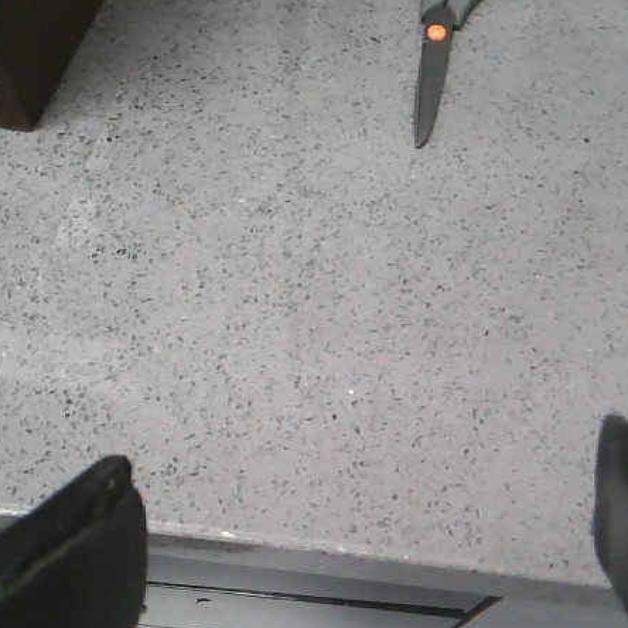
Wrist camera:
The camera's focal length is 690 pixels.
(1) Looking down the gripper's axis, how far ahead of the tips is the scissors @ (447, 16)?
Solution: 0.322 m or so.
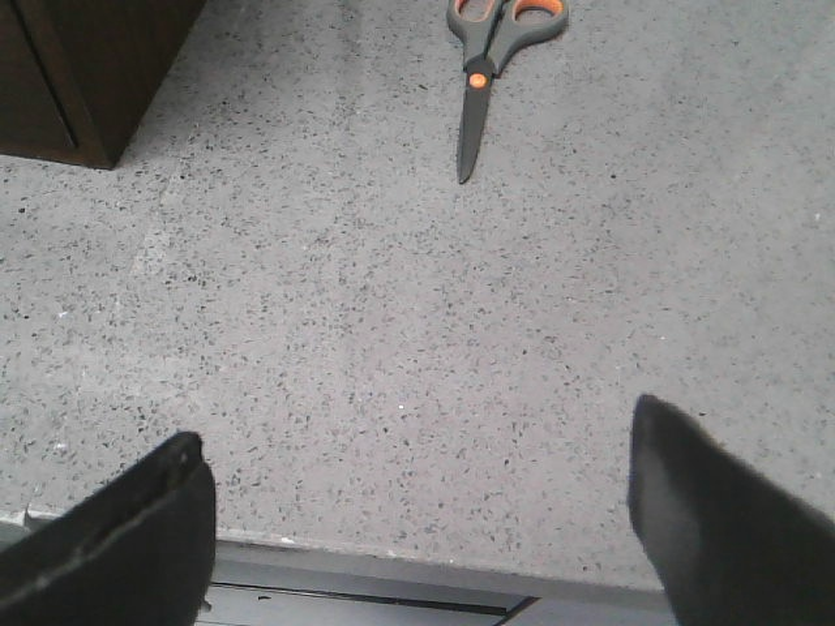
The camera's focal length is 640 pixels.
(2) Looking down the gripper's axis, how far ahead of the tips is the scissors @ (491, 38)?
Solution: 0.355 m or so.
